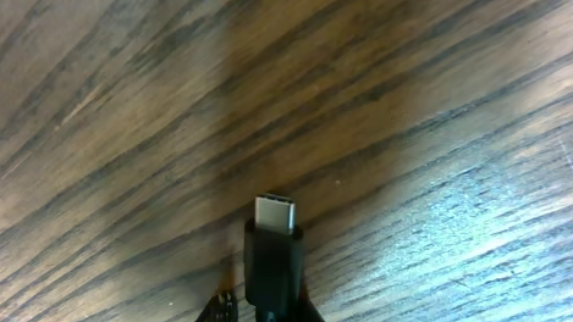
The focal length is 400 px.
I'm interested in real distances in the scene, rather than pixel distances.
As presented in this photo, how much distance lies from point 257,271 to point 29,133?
57 mm

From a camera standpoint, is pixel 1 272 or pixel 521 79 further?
pixel 1 272

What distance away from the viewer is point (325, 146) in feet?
0.257

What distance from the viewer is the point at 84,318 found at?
104 millimetres

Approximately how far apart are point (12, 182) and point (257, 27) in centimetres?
6.7

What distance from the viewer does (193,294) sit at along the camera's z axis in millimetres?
97

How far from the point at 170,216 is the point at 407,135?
2.09 inches

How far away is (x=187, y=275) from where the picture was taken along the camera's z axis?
0.310 ft

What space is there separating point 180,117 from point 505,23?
6.0 cm

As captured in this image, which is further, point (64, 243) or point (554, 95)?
point (64, 243)

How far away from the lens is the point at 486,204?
0.081 metres

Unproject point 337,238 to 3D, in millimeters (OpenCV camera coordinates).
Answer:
(11, 17, 87)

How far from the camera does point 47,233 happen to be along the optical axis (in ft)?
0.305

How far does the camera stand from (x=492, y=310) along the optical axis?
0.091 m

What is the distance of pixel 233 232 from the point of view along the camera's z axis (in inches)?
3.47

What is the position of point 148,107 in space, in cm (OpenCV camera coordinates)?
(-2.8, -1.1, 7.8)

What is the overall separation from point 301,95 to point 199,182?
0.028 m

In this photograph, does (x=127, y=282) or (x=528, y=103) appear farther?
(x=127, y=282)

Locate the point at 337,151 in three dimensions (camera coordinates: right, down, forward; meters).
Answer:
(0.010, -0.002, 0.079)

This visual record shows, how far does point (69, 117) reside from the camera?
0.080 m
